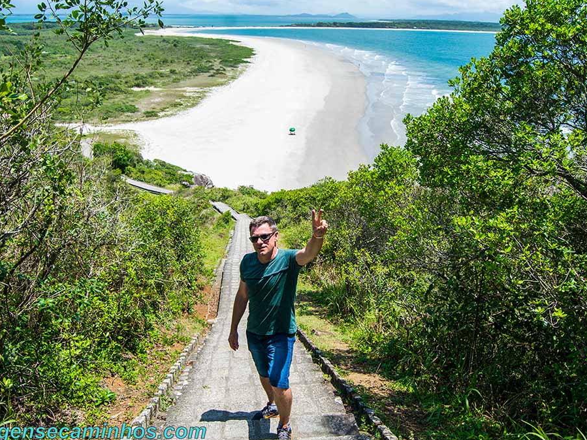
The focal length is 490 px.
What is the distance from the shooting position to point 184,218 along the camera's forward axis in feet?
33.5

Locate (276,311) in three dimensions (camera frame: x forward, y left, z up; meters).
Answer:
(3.67, 0.13, -0.68)

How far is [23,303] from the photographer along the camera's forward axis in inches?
168

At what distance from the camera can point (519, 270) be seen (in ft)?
13.1

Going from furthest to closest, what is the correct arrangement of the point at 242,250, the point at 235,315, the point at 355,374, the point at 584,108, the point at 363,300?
1. the point at 242,250
2. the point at 363,300
3. the point at 355,374
4. the point at 584,108
5. the point at 235,315

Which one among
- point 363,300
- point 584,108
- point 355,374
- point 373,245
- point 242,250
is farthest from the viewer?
point 242,250

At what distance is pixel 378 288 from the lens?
833 cm

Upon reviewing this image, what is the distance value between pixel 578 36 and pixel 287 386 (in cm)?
426

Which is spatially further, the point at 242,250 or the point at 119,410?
the point at 242,250

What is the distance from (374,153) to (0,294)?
97.3 feet

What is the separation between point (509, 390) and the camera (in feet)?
14.4

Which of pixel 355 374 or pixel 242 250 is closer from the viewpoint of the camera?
pixel 355 374

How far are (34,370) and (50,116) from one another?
2.29m

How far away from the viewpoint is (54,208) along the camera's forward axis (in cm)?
452

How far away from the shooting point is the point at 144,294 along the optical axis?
23.2ft

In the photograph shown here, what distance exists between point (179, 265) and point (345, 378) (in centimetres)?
495

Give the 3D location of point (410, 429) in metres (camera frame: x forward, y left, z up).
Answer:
(4.29, -1.02, -1.84)

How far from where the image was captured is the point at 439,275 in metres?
5.24

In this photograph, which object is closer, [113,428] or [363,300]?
[113,428]

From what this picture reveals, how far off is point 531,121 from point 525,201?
120cm

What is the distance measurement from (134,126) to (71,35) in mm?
40860

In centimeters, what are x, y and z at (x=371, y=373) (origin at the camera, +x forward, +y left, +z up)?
(592, -95, -186)

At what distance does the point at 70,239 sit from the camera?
5.01 metres
